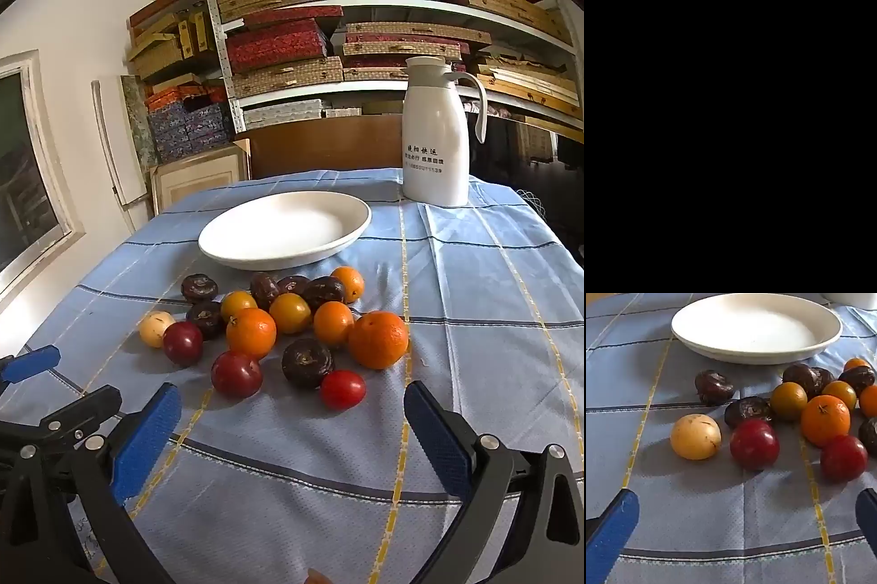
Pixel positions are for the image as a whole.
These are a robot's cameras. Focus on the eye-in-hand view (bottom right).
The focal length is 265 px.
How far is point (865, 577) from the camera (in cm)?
14.2
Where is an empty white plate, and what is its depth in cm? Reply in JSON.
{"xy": [757, 327], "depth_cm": 41.8}
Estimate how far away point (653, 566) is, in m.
0.15
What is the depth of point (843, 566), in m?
0.15
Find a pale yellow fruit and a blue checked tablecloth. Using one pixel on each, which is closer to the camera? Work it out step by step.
Pale yellow fruit: pixel (695, 436), depth ≈ 21.2 cm
Blue checked tablecloth: pixel (707, 522), depth ≈ 18.3 cm
Depths: 18.3 < 21.2
Answer: blue checked tablecloth
